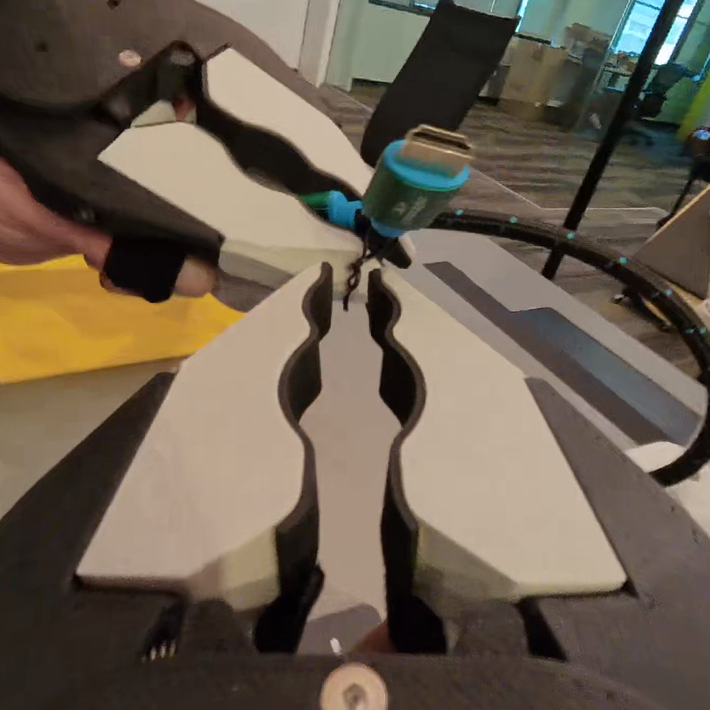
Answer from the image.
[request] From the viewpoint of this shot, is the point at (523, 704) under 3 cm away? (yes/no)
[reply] No
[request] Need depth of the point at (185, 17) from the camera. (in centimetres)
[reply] I'd say 17.0 cm.
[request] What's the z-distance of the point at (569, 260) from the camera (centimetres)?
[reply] It's roughly 280.3 cm from the lens.
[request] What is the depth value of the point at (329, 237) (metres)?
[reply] Roughly 0.160 m.
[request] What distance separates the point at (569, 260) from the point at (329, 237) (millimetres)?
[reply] The distance is about 2904 mm.
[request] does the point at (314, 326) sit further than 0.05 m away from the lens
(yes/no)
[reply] Yes
